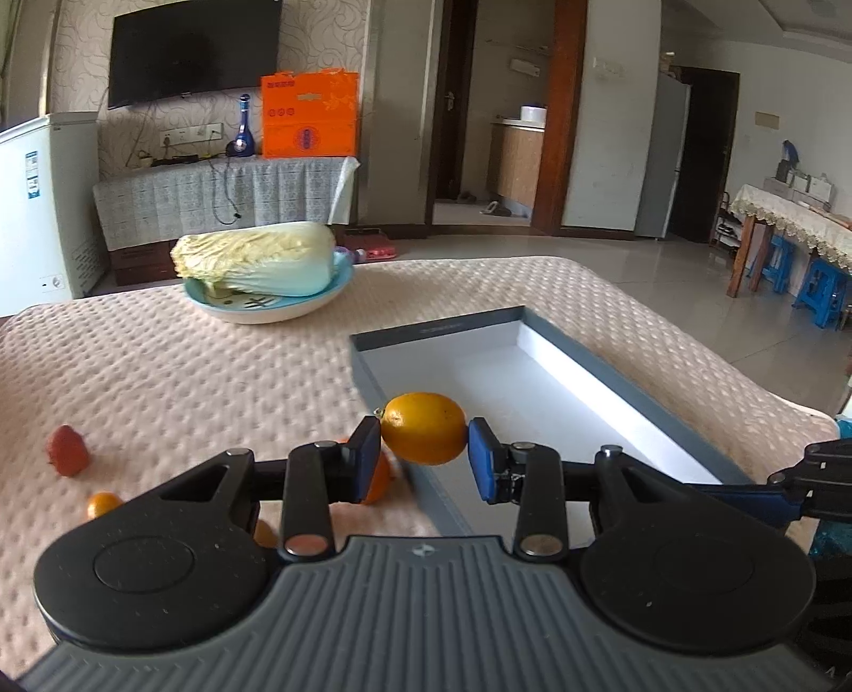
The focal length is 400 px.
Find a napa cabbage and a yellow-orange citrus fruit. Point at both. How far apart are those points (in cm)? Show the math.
Napa cabbage: pixel (257, 258), depth: about 39.8 cm
Yellow-orange citrus fruit: pixel (424, 428), depth: about 15.1 cm
Gap in the image plane: about 21.5 cm
Depth gap = 39.8 - 15.1 = 24.7 cm
Distance = sqrt(gap in the image plane^2 + depth gap^2) = sqrt(21.5^2 + 24.7^2) = 32.7 cm
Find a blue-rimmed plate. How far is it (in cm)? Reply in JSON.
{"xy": [277, 311], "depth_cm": 37.1}
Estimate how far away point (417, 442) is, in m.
0.15
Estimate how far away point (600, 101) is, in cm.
224.1
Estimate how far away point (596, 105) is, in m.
2.25
